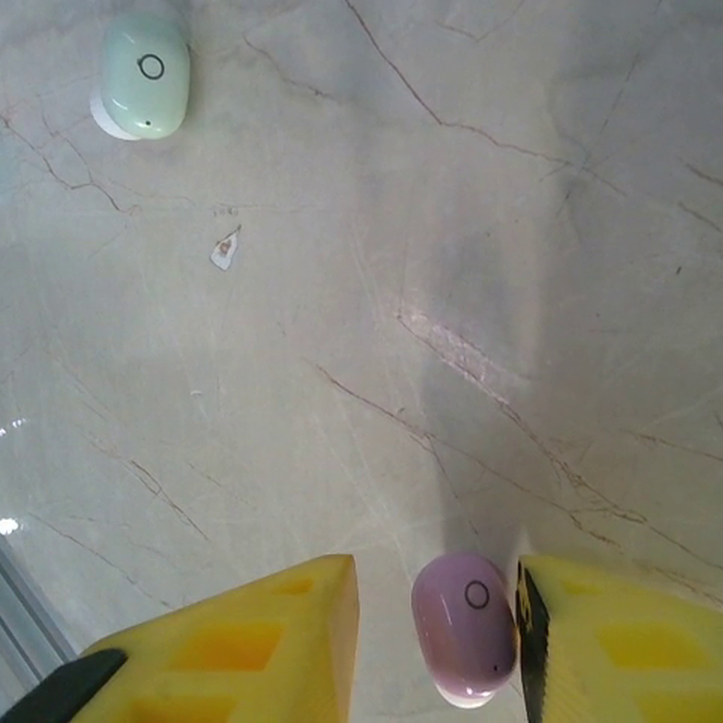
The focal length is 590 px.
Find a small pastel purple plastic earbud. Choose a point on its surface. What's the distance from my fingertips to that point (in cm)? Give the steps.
Where the fingertips would meet: at (436, 586), depth: about 9.3 cm
Small pastel purple plastic earbud: at (458, 598), depth: about 9.0 cm
Ahead = object depth - fingertip depth = 9.0 - 9.3 = -0.3 cm
Right of the fingertips: about 0.3 cm
Down from the fingertips: about 0.1 cm
Distance = sqrt(ahead^2 + right^2 + down^2) = sqrt((-0.3)^2 + 0.3^2 + 0.1^2) = 0.4 cm
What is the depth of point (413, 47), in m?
0.088
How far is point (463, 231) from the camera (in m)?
0.090
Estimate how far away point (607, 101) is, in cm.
7.5
